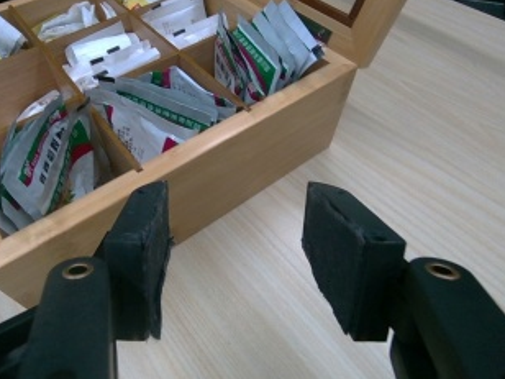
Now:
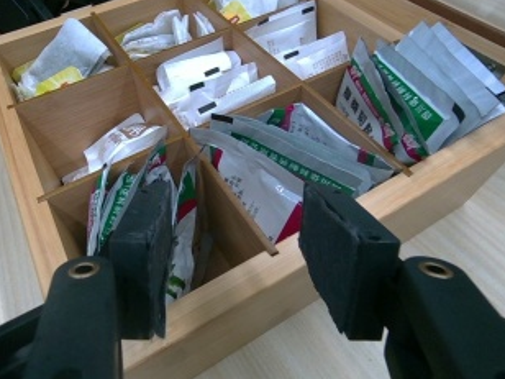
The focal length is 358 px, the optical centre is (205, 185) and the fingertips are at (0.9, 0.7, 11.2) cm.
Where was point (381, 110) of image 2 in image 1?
[233, 67]
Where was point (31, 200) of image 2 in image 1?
out of view
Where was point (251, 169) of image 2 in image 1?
[134, 118]
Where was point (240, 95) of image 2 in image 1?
[128, 64]
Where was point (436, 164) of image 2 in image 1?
[271, 102]
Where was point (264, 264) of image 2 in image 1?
[132, 178]
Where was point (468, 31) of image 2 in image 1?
[305, 6]
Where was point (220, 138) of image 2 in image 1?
[109, 96]
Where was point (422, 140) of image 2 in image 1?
[263, 86]
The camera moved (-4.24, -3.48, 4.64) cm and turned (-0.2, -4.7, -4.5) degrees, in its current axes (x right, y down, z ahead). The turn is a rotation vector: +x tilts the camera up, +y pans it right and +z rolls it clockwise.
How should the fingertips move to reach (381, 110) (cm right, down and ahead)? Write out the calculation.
In image 1: (233, 67)
Lens distortion: small
Without the rotation = (233, 67) rotated by (0.2, 4.7, 4.5) degrees = (272, 68)
Parallax in x = 272 - 381 = -109 px
Pixels from centre = 272 - 205 = 67 px
Depth = (focal length * move right - pixels from centre * move ahead) / parallax = (358 * (-4.24) - 67 * 4.64) / (-109) = (-1517.92 - 310.88) / (-109) = -1828.8 / (-109) = 16.8 cm
Right of the camera = (x - centre x) * depth / focal length = (381 - 205) * 16.8 / 358 = 8.3 cm
Down from the camera = (y - centre y) * depth / focal length = (110 - 185) * 16.8 / 358 = -3.5 cm
Offset = (right, down, depth) - fingertips = (8.3, -3.5, 16.8) - (0.9, 0.7, 11.2) = (7.4, -4.2, 5.6) cm
If I closed now, would that point be between the fingertips? no
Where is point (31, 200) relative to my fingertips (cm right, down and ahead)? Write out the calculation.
In image 1: out of view, so can't triangulate
Depth ~ 15.2 cm
Right of the camera = (x - centre x) * depth / focal length = (31 - 205) * 15.2 / 358 = -7.4 cm
Down from the camera = (y - centre y) * depth / focal length = (200 - 185) * 15.2 / 358 = 0.6 cm
Offset = (right, down, depth) - fingertips = (-7.4, 0.6, 15.2) - (0.9, 0.7, 11.2) = (-8.3, -0.1, 4.0) cm
If I closed now, would that point be between the fingertips? no
